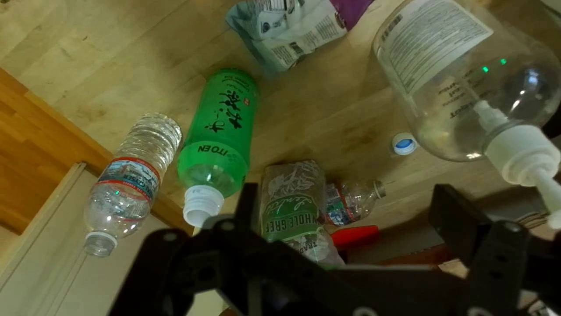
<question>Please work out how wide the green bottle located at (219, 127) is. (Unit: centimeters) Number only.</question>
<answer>6.1</answer>
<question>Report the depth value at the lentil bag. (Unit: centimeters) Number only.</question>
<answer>39.2</answer>
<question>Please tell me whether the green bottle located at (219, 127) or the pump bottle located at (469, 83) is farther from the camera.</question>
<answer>green bottle</answer>
